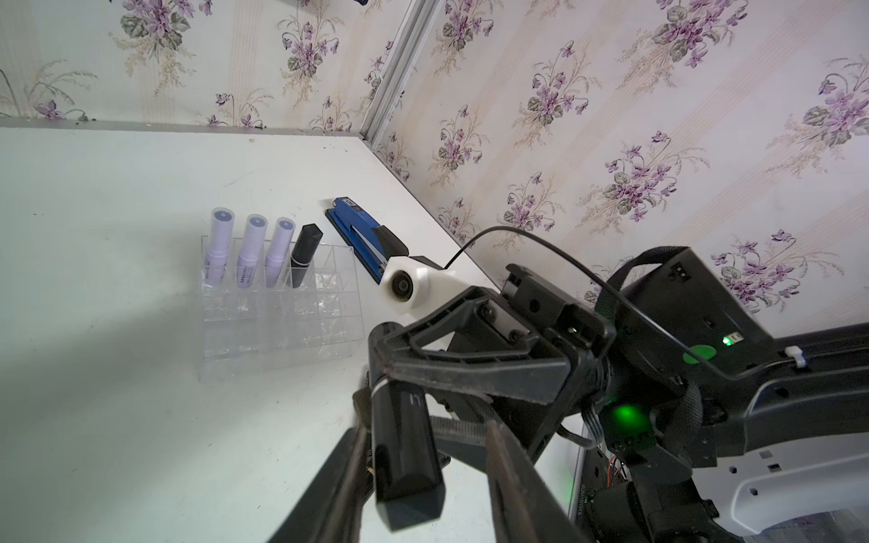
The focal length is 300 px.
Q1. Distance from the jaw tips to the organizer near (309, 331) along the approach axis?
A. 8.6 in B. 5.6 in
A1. A. 8.6 in

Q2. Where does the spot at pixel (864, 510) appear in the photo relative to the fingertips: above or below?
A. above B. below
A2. B. below

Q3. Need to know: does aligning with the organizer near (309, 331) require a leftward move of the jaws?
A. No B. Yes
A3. B. Yes

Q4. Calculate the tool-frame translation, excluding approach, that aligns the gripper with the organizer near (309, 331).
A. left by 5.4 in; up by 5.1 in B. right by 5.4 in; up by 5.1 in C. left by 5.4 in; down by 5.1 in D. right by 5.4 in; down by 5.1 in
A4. C. left by 5.4 in; down by 5.1 in

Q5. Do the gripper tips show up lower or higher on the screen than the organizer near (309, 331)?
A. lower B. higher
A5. A. lower

